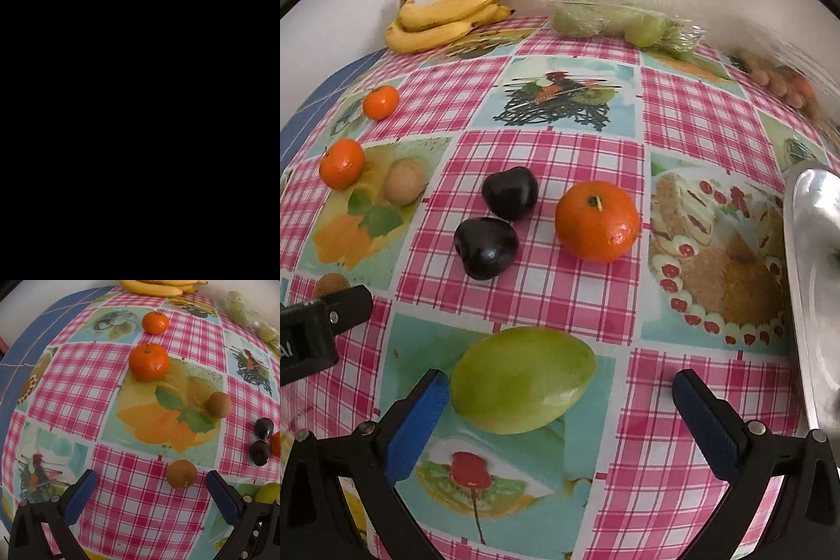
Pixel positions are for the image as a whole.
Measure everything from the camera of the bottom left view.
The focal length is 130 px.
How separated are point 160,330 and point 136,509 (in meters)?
0.203

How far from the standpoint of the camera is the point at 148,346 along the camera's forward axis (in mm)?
107

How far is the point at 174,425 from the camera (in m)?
0.119

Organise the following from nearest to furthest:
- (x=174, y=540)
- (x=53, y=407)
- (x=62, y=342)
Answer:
(x=174, y=540) < (x=53, y=407) < (x=62, y=342)

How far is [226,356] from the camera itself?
14.3cm

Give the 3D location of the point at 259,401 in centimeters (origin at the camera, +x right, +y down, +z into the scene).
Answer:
(15.8, -3.0, 12.3)

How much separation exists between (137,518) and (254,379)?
0.755 feet

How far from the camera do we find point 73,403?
131mm

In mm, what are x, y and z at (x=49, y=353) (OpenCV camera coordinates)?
(-150, -112, 160)

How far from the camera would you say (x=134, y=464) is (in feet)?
0.363

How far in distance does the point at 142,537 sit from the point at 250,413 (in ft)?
0.601

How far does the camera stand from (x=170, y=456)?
11.2cm

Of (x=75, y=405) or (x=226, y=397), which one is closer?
(x=226, y=397)

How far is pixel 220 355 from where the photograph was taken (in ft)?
0.470

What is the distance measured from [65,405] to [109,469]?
85 millimetres

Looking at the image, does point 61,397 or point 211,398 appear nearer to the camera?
point 211,398

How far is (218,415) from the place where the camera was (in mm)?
109

